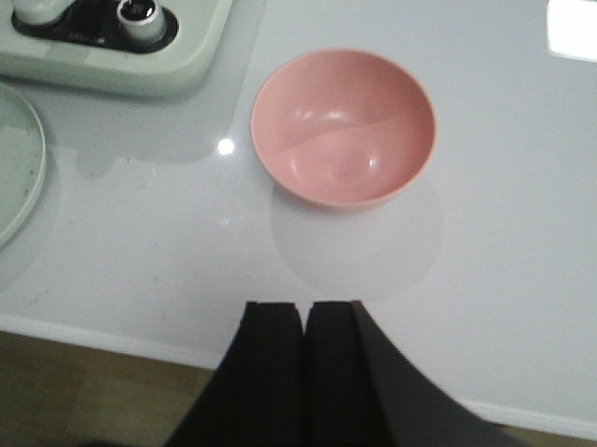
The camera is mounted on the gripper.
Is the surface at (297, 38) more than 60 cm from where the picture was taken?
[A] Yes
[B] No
[B]
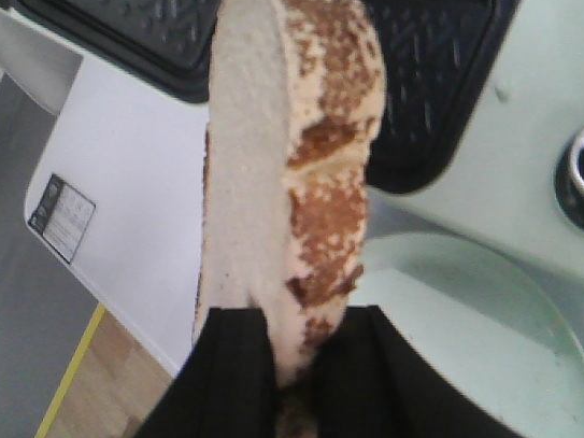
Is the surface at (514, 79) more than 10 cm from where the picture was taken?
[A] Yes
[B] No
[A]
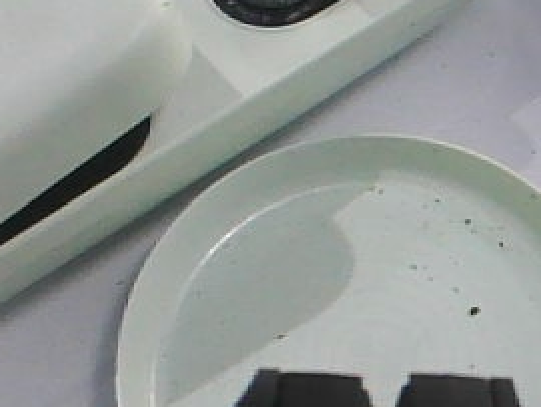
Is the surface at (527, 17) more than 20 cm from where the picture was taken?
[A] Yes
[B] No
[A]
